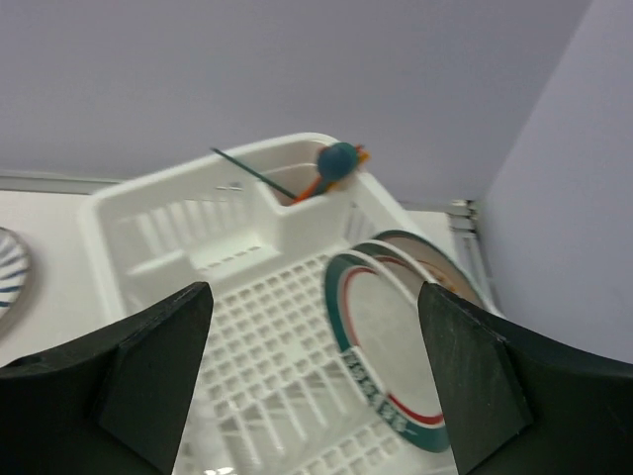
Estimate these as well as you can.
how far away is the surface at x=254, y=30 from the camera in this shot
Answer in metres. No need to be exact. About 0.44 metres.
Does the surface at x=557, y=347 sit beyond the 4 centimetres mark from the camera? yes
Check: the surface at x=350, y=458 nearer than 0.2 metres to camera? no
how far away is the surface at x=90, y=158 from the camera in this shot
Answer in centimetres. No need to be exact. 61 centimetres, roughly.
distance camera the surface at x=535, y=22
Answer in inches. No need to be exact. I'd estimate 17 inches.
